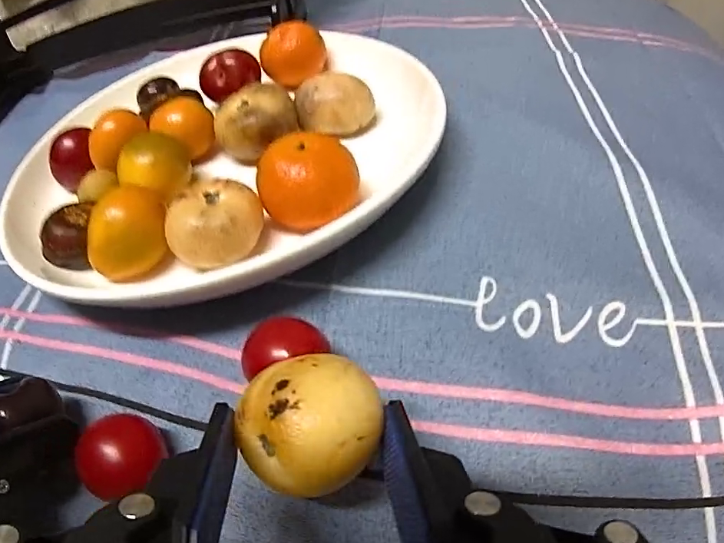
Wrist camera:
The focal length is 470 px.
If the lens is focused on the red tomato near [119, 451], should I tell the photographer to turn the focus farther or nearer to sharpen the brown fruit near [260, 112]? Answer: Farther
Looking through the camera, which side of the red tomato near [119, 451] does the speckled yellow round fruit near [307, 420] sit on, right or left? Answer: Right
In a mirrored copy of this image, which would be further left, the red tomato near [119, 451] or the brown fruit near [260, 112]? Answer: The brown fruit
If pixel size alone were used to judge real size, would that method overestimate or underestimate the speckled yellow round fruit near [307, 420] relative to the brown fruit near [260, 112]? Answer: Overestimate
